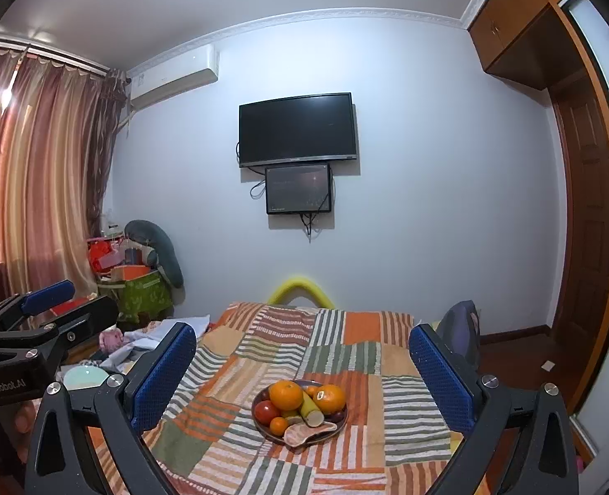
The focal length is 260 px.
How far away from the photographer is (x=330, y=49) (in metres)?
1.385

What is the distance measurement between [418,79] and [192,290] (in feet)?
7.272

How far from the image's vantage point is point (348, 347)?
67.9 cm

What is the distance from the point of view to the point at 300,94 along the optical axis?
4.831ft

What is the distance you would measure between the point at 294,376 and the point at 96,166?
2.216 metres

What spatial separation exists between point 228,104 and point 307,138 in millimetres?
671

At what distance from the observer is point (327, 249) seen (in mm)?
1587

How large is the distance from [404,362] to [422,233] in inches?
41.69

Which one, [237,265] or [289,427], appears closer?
[289,427]

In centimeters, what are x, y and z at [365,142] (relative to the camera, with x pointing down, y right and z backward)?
(-65.1, 37.4, -145.6)

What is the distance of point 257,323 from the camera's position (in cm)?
80.9

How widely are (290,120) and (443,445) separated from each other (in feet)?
5.388

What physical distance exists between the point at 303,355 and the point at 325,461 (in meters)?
0.365

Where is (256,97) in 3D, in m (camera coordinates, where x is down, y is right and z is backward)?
(-1.029, -0.327, -1.521)

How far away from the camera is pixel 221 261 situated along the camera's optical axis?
1716 millimetres

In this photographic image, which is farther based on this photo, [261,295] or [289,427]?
[261,295]

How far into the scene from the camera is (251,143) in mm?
1495

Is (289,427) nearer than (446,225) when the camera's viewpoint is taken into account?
Yes

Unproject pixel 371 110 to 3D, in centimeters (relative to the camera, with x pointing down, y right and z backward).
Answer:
(-87.0, 42.4, -141.7)

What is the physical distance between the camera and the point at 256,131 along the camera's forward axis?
58.29 inches

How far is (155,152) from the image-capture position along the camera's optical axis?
170.1cm
